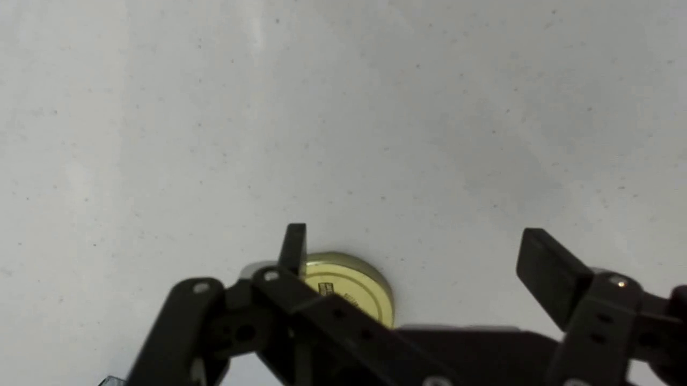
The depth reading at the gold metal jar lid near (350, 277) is 19.6 cm.
